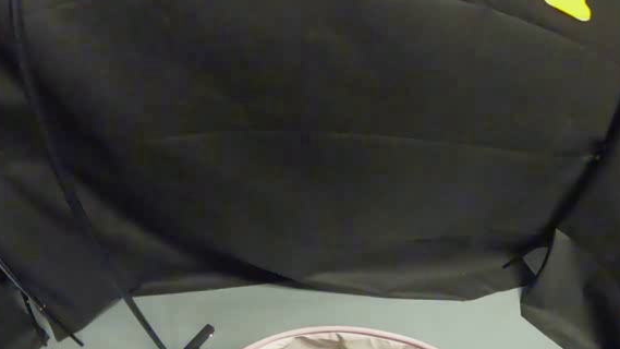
Point column 245, row 259 has a depth from the camera of 858 mm.
The z-distance from the camera to point column 294, row 305 is 909 mm.
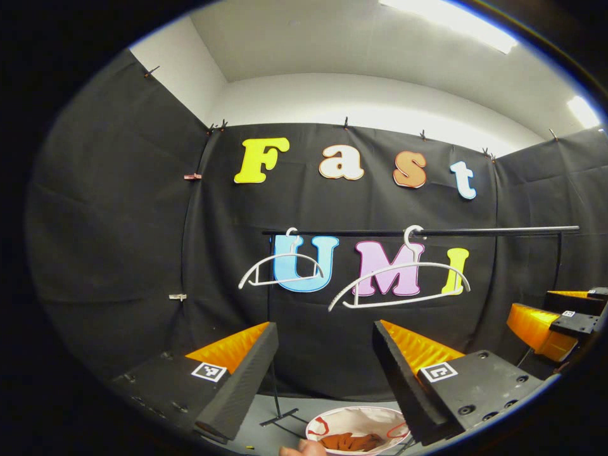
Point column 401, row 180 has a depth from the camera of 981 mm.
The z-distance from the camera to point column 361, row 298 is 859 mm.
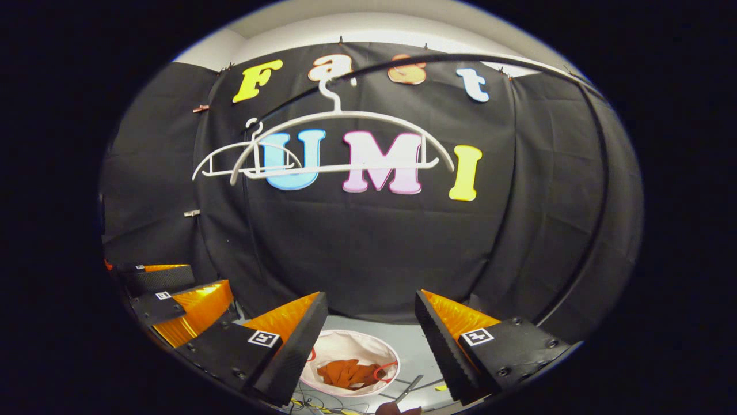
Point column 360, row 210 has a depth from the camera of 834 mm.
The z-distance from the camera to point column 326, row 198 is 814 mm.
